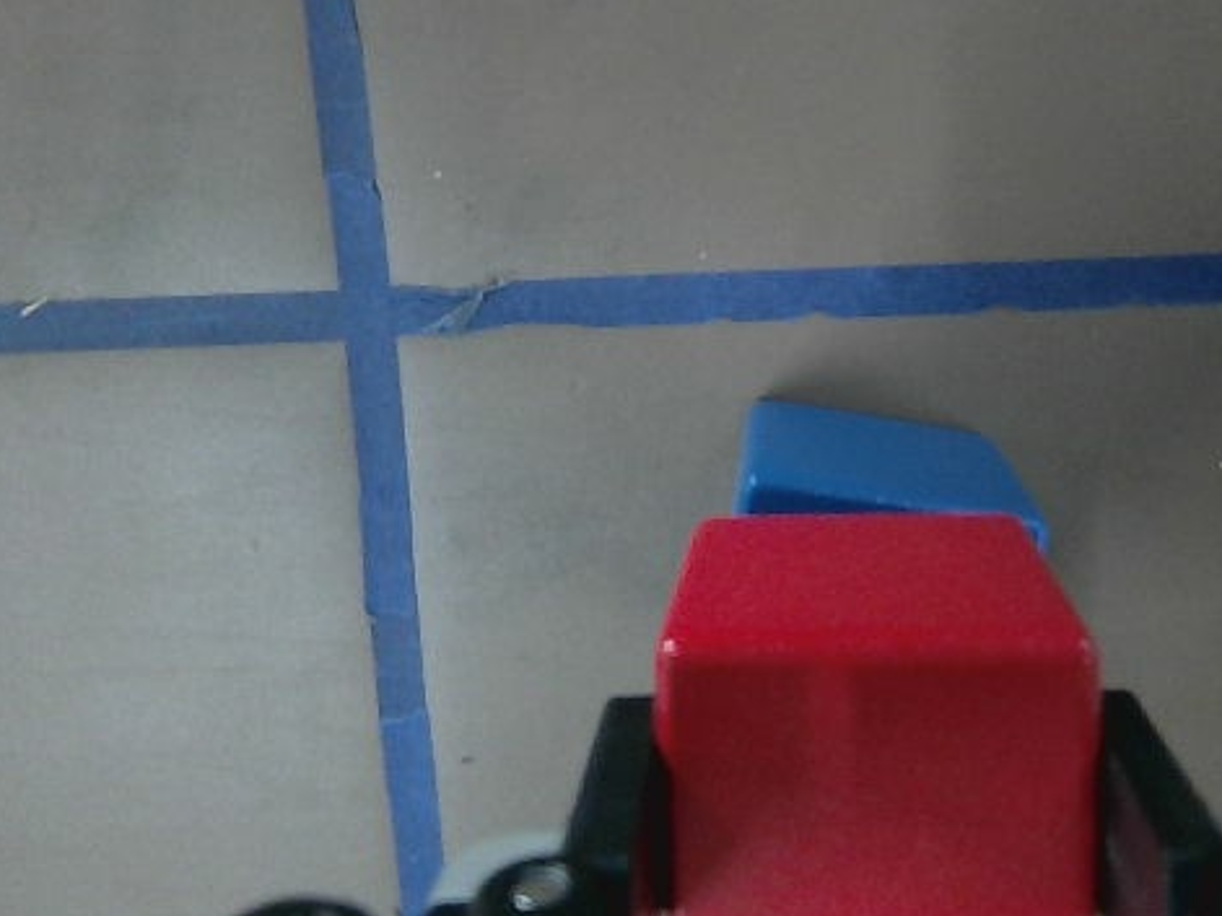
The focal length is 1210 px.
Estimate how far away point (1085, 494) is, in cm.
23.9
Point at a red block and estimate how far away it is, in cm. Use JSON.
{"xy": [880, 694], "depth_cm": 13.7}
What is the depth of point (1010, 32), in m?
0.223
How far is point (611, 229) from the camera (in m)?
0.230
